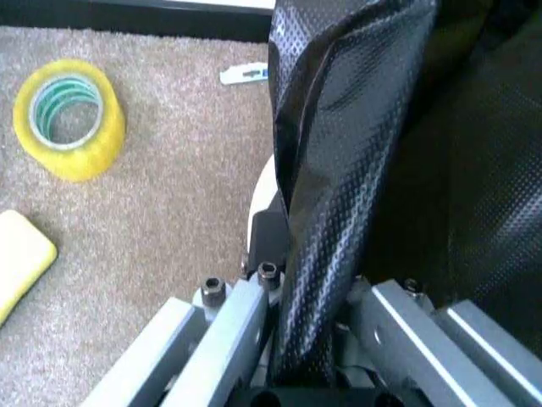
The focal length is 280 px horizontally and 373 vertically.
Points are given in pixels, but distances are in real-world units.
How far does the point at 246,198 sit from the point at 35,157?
0.282 m

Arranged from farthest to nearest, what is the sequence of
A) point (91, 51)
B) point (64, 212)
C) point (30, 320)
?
point (91, 51) > point (64, 212) > point (30, 320)

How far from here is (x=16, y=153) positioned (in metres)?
0.383

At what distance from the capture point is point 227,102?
0.462 m

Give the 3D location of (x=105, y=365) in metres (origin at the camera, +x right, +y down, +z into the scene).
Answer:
(-0.203, 0.149, 0.337)

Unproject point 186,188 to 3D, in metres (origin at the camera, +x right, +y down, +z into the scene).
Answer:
(-0.125, -0.019, 0.416)

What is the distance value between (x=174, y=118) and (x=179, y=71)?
6.6cm

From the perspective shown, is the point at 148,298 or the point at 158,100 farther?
the point at 158,100

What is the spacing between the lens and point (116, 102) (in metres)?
0.391

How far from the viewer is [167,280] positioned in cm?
37.8

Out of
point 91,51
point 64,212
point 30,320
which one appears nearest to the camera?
point 30,320

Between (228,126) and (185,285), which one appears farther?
(228,126)

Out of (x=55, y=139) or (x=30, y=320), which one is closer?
(x=30, y=320)

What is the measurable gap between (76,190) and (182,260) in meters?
0.169

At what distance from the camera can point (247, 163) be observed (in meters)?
0.444

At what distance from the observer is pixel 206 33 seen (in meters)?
0.472

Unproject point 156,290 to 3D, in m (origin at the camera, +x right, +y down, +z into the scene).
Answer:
(-0.154, 0.087, 0.372)

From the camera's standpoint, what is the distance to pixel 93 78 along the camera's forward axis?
1.273ft

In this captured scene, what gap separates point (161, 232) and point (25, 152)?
21.0 cm

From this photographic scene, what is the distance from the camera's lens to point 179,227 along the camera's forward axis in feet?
1.310

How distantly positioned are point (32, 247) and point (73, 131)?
0.460 feet

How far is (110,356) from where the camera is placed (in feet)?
1.119

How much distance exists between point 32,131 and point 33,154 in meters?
0.024
